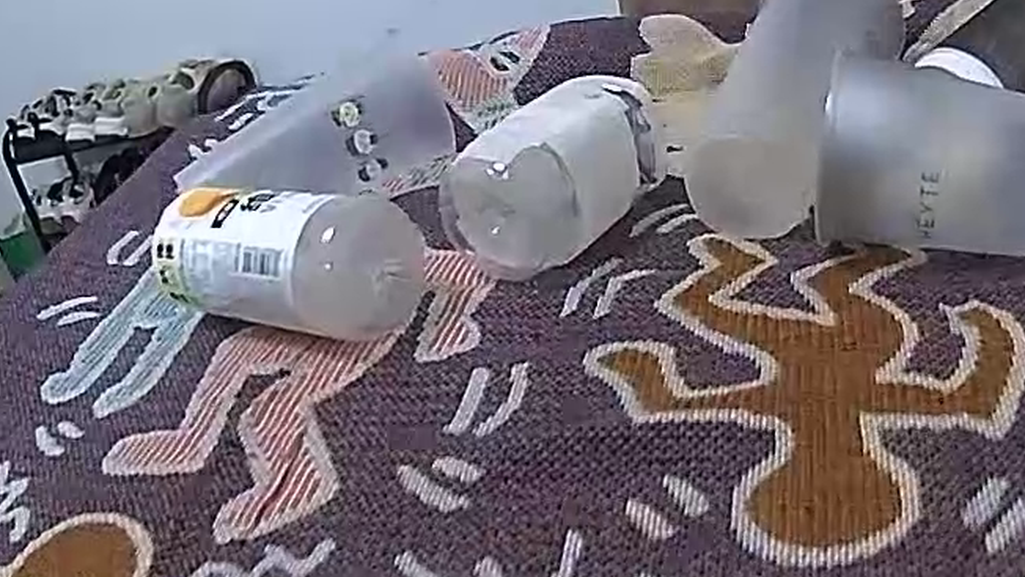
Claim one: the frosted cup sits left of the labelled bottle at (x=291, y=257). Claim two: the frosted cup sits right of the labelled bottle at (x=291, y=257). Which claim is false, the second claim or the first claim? The first claim.
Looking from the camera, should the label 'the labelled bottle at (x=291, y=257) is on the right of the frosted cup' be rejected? Yes.
